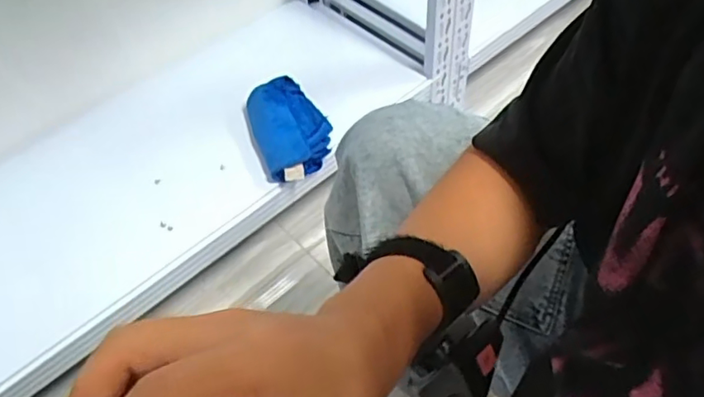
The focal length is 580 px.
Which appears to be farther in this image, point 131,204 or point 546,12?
point 546,12

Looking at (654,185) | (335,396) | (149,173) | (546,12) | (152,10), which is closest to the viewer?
(335,396)

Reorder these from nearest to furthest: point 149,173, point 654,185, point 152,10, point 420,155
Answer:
point 654,185, point 420,155, point 149,173, point 152,10

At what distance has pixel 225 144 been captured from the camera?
3.196 feet

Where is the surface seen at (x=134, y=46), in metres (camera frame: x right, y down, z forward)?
(-0.440, -0.307, 1.176)

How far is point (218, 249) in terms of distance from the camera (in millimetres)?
916

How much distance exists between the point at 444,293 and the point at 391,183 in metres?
0.196

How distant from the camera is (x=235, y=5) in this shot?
1.240m

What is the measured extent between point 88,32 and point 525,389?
37.83 inches

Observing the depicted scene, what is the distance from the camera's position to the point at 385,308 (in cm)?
29.8

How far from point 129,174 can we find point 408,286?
79.4 centimetres

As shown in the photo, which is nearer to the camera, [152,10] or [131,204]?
[131,204]

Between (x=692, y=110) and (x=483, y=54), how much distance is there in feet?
2.997

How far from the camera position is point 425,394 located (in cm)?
33.0

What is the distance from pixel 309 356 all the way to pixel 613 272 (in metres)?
0.169

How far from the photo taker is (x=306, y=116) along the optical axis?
3.110ft

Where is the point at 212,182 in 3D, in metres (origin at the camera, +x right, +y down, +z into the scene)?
(-0.232, -0.027, 0.971)

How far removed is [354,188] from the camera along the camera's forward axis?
21.93 inches

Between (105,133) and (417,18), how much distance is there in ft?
3.020

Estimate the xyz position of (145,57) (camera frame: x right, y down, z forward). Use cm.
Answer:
(-43.5, -29.7, 122.6)

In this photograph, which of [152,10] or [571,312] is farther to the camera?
[152,10]

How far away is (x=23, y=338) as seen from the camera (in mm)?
927

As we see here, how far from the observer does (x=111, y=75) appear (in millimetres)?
1213
